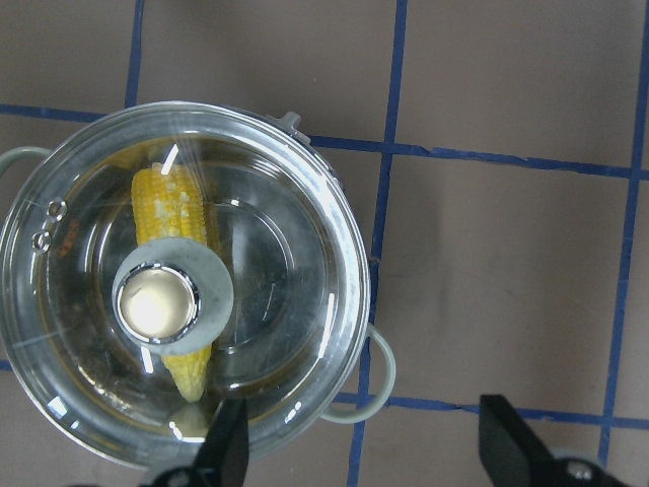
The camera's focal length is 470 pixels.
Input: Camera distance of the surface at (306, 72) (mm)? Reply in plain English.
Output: From the lens, the surface at (306, 72) is about 431 millimeters away.
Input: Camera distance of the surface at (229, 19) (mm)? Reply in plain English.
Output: From the lens, the surface at (229, 19) is about 427 millimeters away.
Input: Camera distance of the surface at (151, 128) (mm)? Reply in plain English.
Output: From the lens, the surface at (151, 128) is about 306 millimeters away.
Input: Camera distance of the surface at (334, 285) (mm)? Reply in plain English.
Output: From the lens, the surface at (334, 285) is about 321 millimeters away.
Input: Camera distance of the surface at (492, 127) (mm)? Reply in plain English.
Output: From the lens, the surface at (492, 127) is about 435 millimeters away.
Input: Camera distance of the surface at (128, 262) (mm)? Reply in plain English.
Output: From the lens, the surface at (128, 262) is about 261 millimeters away.
